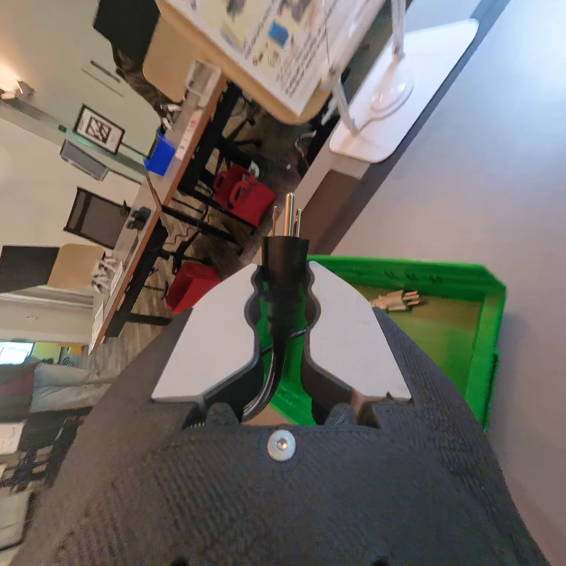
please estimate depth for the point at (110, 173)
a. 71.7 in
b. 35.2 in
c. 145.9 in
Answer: c
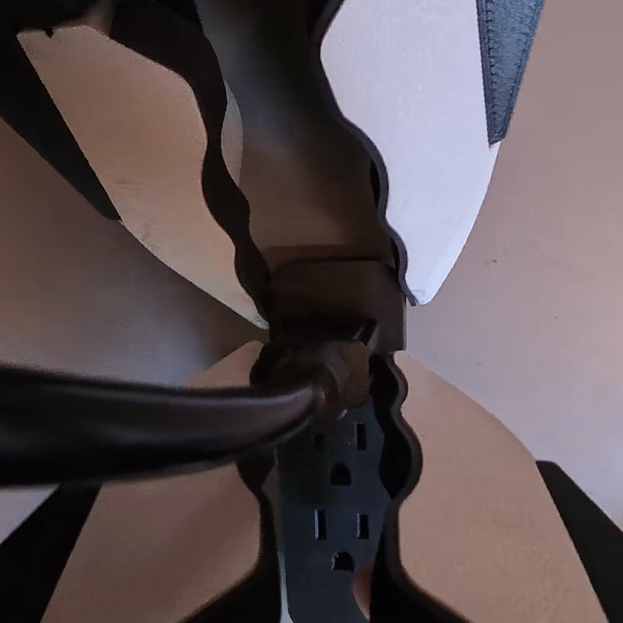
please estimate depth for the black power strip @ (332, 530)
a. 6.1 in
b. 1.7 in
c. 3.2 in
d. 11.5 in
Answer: a
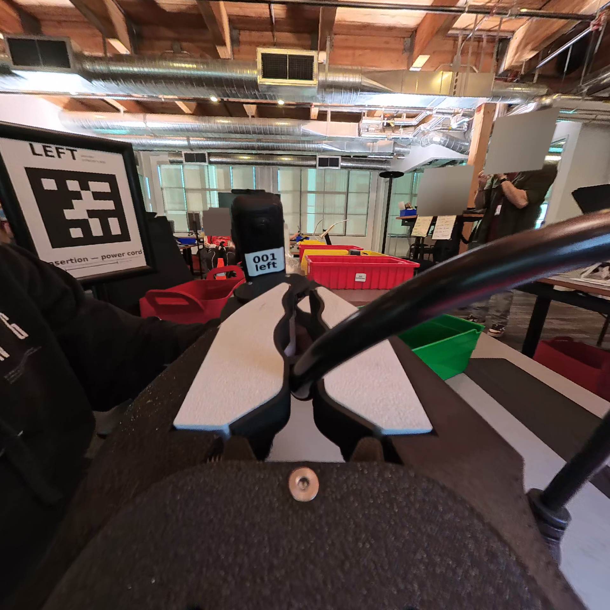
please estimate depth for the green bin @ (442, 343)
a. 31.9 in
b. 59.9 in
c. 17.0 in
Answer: c
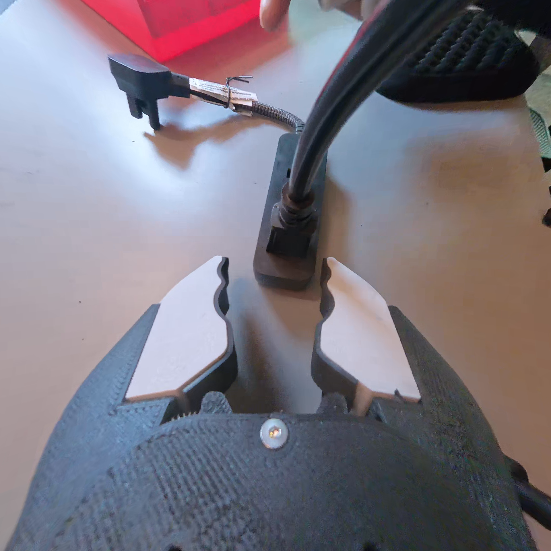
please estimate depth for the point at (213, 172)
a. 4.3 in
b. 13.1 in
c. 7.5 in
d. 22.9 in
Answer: c
